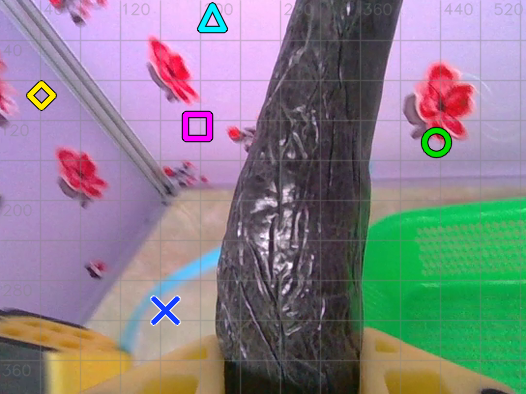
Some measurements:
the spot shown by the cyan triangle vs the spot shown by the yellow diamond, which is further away spot shown by the yellow diamond
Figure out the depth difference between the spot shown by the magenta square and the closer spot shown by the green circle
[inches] 7.2
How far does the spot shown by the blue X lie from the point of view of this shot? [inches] 23.1
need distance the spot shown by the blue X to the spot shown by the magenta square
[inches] 13.0
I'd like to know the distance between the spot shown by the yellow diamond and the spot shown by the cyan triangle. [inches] 14.2
